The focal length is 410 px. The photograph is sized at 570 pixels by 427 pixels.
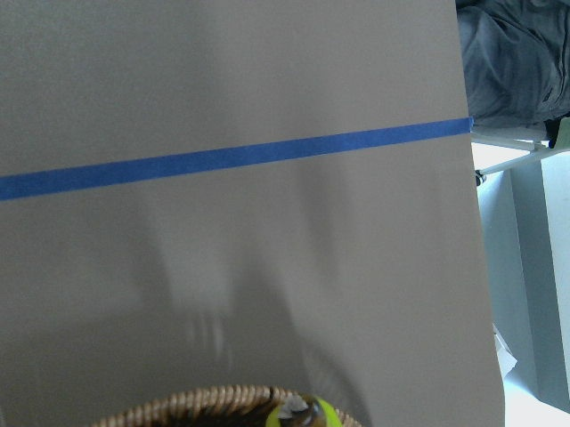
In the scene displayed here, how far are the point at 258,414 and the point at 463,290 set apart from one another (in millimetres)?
169

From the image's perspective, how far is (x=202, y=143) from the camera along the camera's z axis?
20.6 cm

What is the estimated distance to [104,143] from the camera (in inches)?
7.44

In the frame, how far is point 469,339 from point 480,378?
30mm

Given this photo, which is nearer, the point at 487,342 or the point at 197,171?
the point at 197,171

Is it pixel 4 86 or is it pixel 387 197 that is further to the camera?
pixel 387 197

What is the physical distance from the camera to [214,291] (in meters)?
0.210

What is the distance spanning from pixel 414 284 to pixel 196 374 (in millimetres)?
141

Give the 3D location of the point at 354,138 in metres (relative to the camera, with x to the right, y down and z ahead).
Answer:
(0.040, -0.043, 0.240)

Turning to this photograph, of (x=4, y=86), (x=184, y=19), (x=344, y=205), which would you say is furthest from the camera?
(x=344, y=205)

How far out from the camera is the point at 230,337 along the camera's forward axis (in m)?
0.213

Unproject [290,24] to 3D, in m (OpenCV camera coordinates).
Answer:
(0.003, -0.102, 0.223)

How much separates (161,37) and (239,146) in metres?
0.063

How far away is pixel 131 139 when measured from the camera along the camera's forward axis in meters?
0.193

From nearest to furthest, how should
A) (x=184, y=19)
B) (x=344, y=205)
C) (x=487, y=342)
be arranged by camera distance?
(x=184, y=19) → (x=344, y=205) → (x=487, y=342)

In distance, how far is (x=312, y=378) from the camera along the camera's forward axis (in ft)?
0.762

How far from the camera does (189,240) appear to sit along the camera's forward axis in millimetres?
205

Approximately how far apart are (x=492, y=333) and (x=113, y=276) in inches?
9.83

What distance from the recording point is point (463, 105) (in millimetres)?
271

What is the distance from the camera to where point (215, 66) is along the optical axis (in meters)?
0.208

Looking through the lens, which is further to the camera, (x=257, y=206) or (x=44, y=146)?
(x=257, y=206)

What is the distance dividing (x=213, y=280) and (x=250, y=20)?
0.448 ft

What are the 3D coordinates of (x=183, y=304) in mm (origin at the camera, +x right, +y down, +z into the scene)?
(-51, 46, 204)
